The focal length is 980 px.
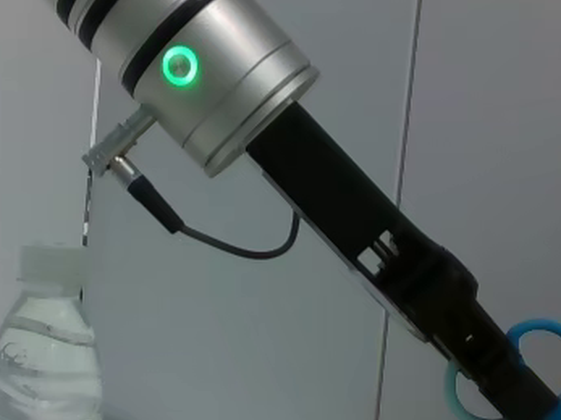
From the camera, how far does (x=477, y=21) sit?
60.7 centimetres

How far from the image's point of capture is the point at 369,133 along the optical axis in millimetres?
667

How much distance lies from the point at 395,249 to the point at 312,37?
1.304 ft

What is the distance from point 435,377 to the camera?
610mm

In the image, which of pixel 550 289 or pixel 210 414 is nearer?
pixel 550 289

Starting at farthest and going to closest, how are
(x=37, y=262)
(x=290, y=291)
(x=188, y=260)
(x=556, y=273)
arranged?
(x=188, y=260), (x=290, y=291), (x=556, y=273), (x=37, y=262)

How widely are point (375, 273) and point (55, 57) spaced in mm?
650

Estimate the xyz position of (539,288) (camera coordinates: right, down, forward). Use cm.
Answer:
(14.5, 4.4, 56.0)

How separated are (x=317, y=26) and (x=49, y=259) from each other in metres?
0.332

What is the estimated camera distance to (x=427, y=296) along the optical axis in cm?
34.8

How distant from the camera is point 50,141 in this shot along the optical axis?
926 millimetres

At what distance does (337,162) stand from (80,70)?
0.647 metres

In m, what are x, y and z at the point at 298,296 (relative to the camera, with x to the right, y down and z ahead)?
(0.013, 0.063, 0.709)

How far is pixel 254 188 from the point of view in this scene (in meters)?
0.758

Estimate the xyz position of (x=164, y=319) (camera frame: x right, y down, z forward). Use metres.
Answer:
(-0.101, 0.094, 0.838)

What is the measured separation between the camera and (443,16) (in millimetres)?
627

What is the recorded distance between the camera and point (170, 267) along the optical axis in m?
0.837

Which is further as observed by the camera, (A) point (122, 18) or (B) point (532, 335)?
(B) point (532, 335)

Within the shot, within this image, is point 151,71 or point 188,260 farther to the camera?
point 188,260

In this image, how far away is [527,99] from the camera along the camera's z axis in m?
0.575

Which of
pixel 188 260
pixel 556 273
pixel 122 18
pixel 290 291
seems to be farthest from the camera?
pixel 188 260

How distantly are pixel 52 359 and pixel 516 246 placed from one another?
27.5cm

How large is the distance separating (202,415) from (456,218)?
0.967 ft
